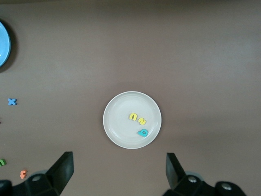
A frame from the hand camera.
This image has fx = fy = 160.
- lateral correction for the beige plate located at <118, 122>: left
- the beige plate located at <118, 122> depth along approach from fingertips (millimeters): 387
